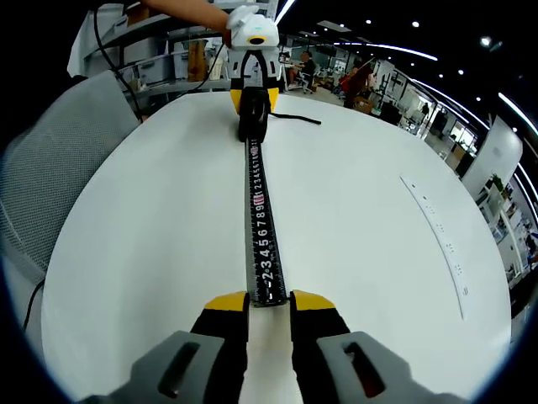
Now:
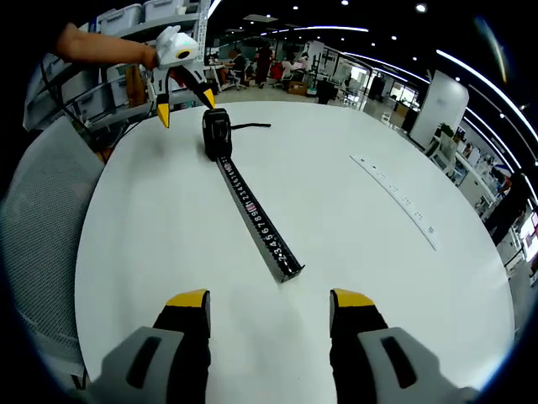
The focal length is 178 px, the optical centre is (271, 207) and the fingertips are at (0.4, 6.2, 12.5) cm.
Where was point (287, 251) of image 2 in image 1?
[277, 268]
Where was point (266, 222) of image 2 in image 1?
[268, 222]
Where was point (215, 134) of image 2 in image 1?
[249, 112]
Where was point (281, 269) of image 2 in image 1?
[258, 291]
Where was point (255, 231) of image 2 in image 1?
[251, 230]
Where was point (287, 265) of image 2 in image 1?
[269, 288]
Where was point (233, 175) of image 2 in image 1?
[255, 159]
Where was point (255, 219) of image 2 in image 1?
[258, 215]
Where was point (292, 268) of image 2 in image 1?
[275, 294]
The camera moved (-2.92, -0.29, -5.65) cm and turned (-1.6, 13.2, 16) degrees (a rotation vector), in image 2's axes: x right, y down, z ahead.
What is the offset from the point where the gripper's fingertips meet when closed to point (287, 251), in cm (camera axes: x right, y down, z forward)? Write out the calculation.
Match in image 1: (277, 268)
Lens distortion: small
With the camera's turn undone = (277, 268) rotated by (1.6, -13.2, -16) degrees = (252, 265)
Parallax in x = 252 - 287 = -35 px
Pixels from centre = 252 - 271 = -19 px
Depth = (focal length × move right - pixels from centre × move ahead) / parallax = (178 × (-2.92) - (-19) × (-5.65)) / (-35) = (-519.76 - 107.35) / (-35) = -627.11 / (-35) = 17.9 cm
Right of the camera = (x - centre x) × depth / focal length = (287 - 271) × 17.9 / 178 = 1.6 cm
Down from the camera = (y - centre y) × depth / focal length = (251 - 207) × 17.9 / 178 = 4.4 cm
Offset = (right, down, depth) - fingertips = (1.6, 4.4, 17.9) - (0.4, 6.2, 12.5) = (1.2, -1.8, 5.4) cm
Between the fingers? no
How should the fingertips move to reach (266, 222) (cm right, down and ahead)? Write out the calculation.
Match in image 1: (268, 222)
Lens distortion: small
With the camera's turn undone = (268, 222) rotated by (1.6, -13.2, -16) degrees = (230, 223)
Parallax in x = 230 - 266 = -36 px
Pixels from centre = 230 - 271 = -41 px
Depth = (focal length × move right - pixels from centre × move ahead) / parallax = (178 × (-2.92) - (-41) × (-5.65)) / (-36) = (-519.76 - 231.65) / (-36) = -751.41 / (-36) = 20.9 cm
Right of the camera = (x - centre x) × depth / focal length = (266 - 271) × 20.9 / 178 = -0.6 cm
Down from the camera = (y - centre y) × depth / focal length = (222 - 207) × 20.9 / 178 = 1.8 cm
Offset = (right, down, depth) - fingertips = (-0.6, 1.8, 20.9) - (0.4, 6.2, 12.5) = (-1.0, -4.4, 8.4) cm
Between the fingers? no
